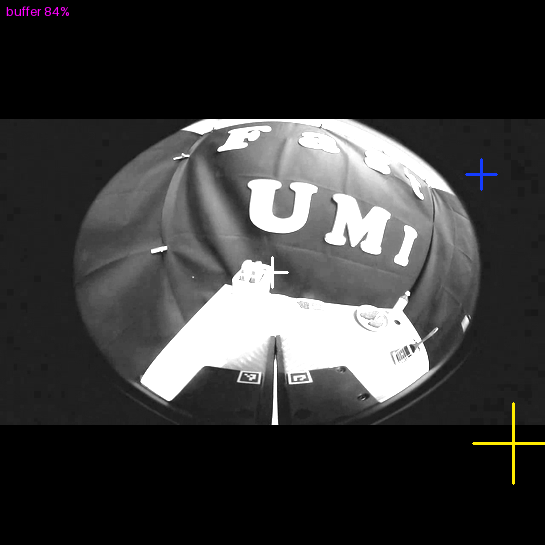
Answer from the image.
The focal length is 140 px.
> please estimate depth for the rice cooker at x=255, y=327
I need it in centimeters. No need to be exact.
26 cm
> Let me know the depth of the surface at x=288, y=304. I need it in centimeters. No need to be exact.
34 cm
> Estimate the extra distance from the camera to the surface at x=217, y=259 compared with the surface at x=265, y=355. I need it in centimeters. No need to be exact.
60 cm
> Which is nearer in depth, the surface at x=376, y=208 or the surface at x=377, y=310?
the surface at x=376, y=208
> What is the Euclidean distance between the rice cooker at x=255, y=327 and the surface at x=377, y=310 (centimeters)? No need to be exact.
70 cm
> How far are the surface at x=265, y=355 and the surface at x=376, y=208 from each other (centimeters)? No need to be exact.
81 cm
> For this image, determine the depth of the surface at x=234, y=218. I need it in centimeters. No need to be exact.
61 cm
